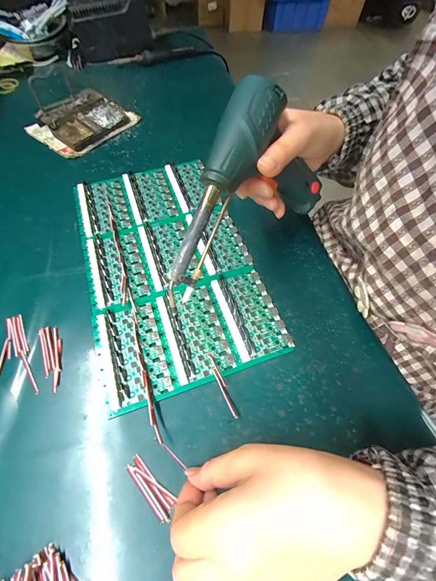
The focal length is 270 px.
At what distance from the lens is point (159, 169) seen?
409 millimetres

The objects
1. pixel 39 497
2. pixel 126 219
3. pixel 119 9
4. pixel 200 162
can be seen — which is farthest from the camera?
pixel 119 9

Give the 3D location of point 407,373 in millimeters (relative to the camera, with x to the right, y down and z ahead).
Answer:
(211, 92, 301)

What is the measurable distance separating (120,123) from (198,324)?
1.248 feet

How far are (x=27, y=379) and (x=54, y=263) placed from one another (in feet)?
0.438

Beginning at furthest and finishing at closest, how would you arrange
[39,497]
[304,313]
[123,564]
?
[304,313]
[39,497]
[123,564]

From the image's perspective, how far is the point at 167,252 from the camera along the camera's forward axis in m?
0.333

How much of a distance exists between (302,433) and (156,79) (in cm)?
63.8

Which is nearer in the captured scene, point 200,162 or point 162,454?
point 162,454

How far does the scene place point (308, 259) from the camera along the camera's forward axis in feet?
1.083

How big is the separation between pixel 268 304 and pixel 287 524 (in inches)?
7.46

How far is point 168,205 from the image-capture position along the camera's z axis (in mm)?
372

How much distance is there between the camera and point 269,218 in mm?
360

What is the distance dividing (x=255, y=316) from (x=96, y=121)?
428 mm

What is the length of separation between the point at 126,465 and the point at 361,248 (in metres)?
0.279

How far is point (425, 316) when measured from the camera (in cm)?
21.1

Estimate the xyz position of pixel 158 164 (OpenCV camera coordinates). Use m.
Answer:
(-0.092, -0.193, 0.417)

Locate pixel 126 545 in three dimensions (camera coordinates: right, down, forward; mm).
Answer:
(-68, 188, 200)

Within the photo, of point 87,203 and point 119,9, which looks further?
point 119,9

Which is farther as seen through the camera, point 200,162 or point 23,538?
point 200,162

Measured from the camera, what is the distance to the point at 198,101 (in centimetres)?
50.1

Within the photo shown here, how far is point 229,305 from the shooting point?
0.967ft

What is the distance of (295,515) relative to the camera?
0.495ft
